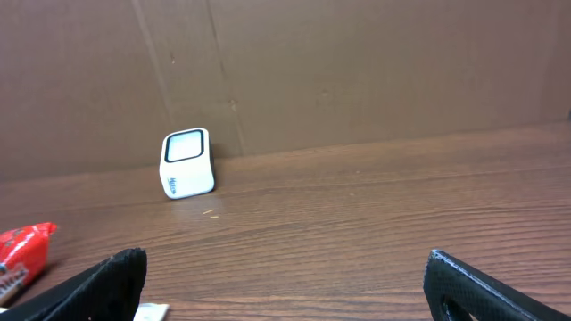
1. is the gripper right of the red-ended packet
yes
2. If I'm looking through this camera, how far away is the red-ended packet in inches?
14.3
